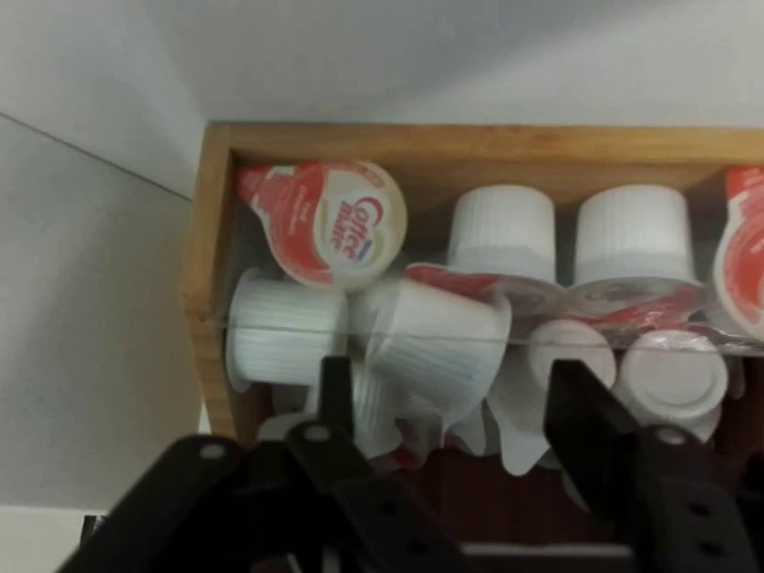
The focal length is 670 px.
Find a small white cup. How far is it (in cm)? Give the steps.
Pixel: (289, 317)
Endpoints: (228, 328), (345, 340)
Size in pixels = √((345 − 228)² + (340 − 328)²) = 118 px
Real size ≈ 2.8 cm
Depth = focal length × real size ÷ size in pixels = 670 × 2.8 ÷ 118 = 15.9 cm
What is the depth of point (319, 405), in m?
0.14
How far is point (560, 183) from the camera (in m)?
0.17
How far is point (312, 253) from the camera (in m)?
0.16
